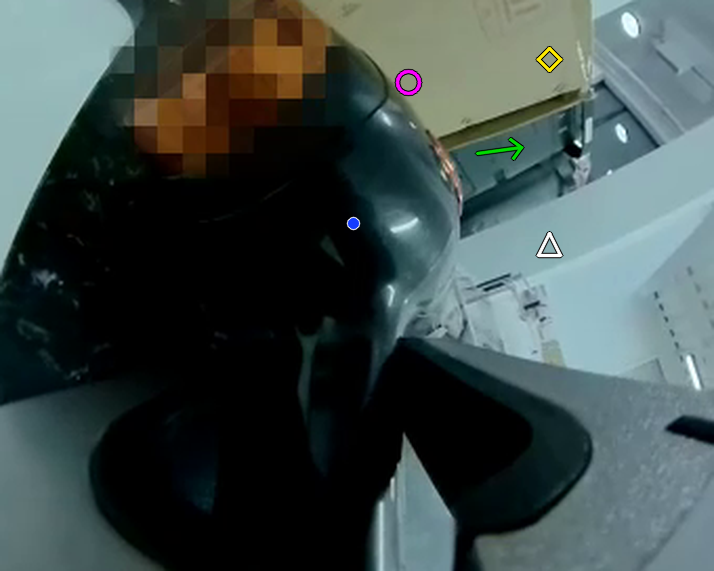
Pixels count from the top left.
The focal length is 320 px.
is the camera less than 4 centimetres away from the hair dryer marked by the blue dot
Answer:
No.
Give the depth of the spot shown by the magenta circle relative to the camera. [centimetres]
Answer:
29.7
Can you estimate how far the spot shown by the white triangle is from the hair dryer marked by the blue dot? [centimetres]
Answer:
125.9
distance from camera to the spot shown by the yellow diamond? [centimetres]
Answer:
25.9
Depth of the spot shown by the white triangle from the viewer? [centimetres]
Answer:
110.1
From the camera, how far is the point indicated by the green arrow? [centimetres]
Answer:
90.6
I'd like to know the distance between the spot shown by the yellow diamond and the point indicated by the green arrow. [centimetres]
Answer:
75.2
